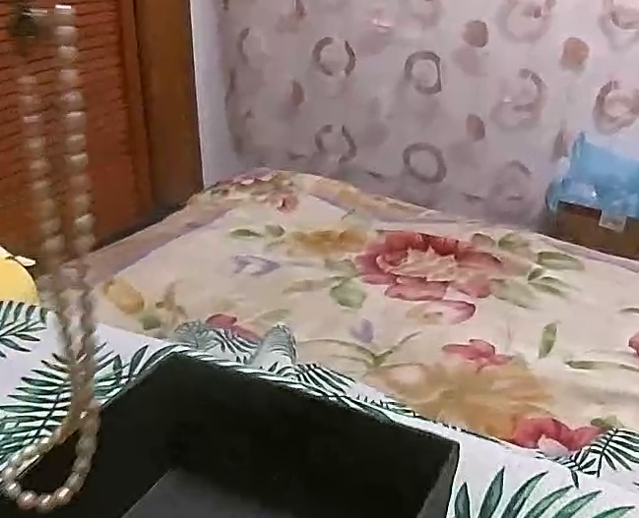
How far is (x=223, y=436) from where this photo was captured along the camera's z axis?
244mm

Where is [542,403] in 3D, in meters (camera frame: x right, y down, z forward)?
(0.296, 0.178, 0.750)

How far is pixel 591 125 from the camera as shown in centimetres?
180.1

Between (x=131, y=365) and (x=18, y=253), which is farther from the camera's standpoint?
(x=18, y=253)

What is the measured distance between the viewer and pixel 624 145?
1.767m

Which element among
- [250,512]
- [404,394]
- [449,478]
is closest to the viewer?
[449,478]

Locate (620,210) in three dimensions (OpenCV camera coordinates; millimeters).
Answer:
(904, -197, 1695)

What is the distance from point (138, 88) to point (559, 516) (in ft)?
4.187

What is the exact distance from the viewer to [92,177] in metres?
1.214

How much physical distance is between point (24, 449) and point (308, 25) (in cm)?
201.9

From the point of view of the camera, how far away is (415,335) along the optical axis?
904 mm

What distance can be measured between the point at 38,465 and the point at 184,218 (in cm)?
110.8

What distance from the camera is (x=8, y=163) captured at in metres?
1.006

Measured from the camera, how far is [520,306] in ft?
3.320

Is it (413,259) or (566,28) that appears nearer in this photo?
(413,259)

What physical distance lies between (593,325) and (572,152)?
106.9cm

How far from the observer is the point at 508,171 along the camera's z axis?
196.5cm

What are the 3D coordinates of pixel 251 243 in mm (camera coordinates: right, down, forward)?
(-131, -32, 1184)

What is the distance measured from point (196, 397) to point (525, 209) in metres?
1.905

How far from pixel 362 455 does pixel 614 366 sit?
77.4 cm

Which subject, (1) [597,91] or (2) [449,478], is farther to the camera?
(1) [597,91]

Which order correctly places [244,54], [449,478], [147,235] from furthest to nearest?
[244,54] > [147,235] > [449,478]

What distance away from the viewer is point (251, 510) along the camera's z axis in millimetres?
235
